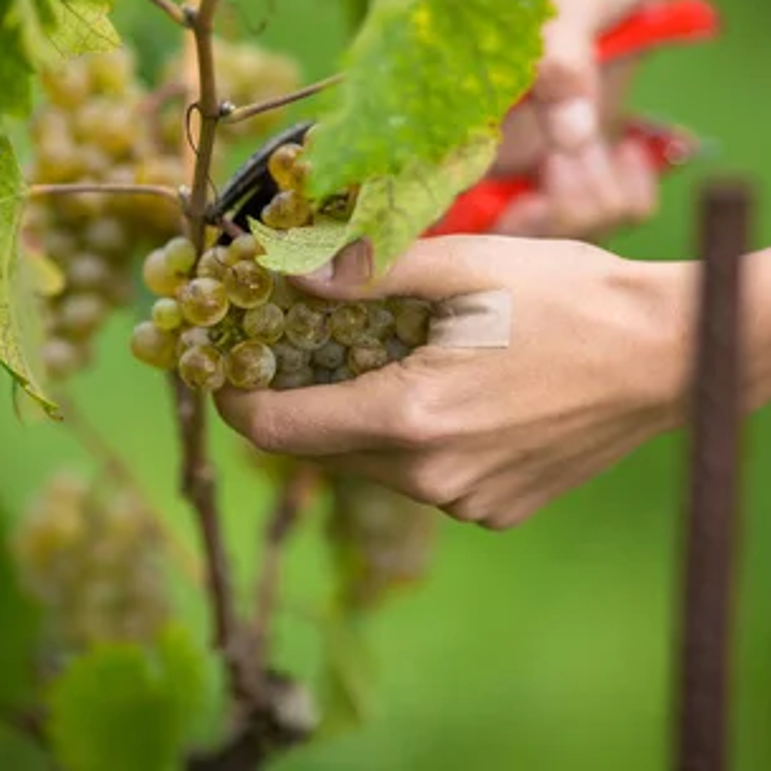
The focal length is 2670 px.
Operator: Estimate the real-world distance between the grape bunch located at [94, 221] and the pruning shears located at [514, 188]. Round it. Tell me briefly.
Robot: About 18 centimetres apart.
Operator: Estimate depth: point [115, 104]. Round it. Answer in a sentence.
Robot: That's 96 centimetres.
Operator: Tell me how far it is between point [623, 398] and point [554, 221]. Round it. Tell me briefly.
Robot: Roughly 23 centimetres.
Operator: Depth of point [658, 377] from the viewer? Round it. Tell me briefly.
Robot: Looks like 83 centimetres.
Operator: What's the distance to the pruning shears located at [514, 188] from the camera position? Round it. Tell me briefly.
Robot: 105 centimetres.
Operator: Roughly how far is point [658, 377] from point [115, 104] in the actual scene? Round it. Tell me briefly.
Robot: Approximately 24 centimetres.
